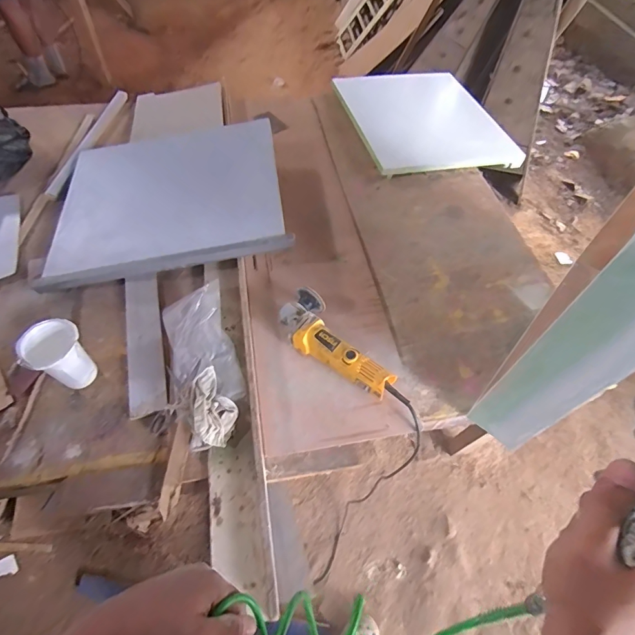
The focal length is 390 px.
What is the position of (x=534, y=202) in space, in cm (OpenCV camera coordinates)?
(121.6, -64.5, 221.2)

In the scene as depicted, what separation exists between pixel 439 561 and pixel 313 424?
944 millimetres

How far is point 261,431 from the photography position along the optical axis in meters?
0.71

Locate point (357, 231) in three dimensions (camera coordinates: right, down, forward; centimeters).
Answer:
(10.1, -21.7, 100.1)

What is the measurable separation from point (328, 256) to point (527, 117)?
5.418 feet

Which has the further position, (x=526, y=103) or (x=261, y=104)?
(x=526, y=103)

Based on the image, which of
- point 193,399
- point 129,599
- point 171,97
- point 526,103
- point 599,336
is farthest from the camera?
point 526,103

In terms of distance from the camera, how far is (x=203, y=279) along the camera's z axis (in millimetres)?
890

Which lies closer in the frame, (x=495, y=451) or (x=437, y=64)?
(x=495, y=451)

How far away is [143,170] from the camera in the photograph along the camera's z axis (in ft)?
3.28

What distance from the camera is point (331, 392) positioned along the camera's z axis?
0.76 m

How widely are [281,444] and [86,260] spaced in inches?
23.22

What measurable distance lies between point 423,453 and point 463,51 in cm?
197.6

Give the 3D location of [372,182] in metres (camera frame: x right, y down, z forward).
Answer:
(0.156, -0.381, 1.119)

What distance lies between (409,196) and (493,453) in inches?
38.99

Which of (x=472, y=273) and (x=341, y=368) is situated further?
(x=472, y=273)

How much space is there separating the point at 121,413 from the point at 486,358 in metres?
0.72

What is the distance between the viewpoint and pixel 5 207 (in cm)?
98.3

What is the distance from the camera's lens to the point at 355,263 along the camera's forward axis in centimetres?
93.6

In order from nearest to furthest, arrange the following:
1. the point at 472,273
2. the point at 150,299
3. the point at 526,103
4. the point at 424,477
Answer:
the point at 150,299 < the point at 472,273 < the point at 424,477 < the point at 526,103

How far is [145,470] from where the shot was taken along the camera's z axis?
0.67 metres

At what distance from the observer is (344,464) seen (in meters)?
0.69

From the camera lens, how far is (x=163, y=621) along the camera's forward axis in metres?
0.38
